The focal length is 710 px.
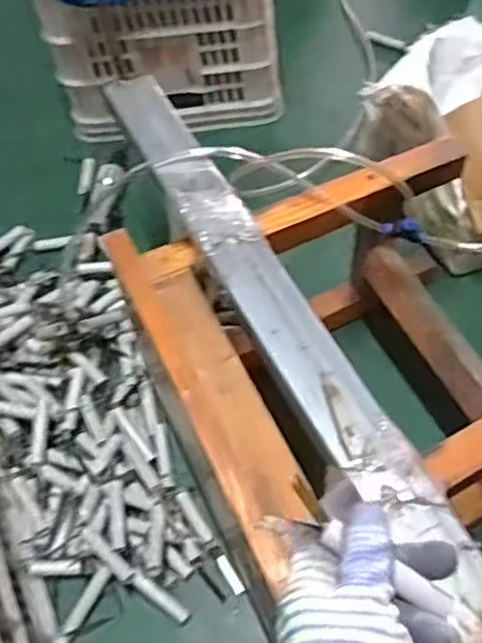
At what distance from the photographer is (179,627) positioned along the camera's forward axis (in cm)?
79.1

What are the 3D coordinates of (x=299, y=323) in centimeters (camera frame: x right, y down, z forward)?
(5.4, 0.1, 62.8)

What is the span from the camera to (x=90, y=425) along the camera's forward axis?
91.4 centimetres

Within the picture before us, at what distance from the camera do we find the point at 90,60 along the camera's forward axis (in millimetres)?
1119

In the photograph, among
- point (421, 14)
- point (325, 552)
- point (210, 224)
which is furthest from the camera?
point (421, 14)

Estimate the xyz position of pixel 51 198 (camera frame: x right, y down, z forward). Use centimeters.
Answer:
(-31.5, -21.2, 126.7)

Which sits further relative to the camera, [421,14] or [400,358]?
[421,14]

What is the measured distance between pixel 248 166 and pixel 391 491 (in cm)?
39.2

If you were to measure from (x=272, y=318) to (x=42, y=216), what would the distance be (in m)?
0.746

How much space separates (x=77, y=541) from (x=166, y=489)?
0.359 feet

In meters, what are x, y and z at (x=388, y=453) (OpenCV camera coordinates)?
(0.117, 0.103, 0.552)

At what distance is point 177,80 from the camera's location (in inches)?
45.37

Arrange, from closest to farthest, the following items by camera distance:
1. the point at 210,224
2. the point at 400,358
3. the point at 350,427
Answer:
1. the point at 350,427
2. the point at 210,224
3. the point at 400,358

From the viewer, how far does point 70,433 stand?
3.017 feet

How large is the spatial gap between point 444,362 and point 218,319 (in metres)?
0.264

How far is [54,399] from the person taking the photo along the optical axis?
3.021 ft

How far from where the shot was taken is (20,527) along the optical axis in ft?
2.814

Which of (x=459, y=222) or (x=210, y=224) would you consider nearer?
(x=210, y=224)

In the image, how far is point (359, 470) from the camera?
1.790 feet

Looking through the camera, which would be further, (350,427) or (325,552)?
(350,427)

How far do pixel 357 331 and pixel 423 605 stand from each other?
1.984ft

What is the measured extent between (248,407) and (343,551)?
26.2cm

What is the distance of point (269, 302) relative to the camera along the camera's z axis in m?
0.640
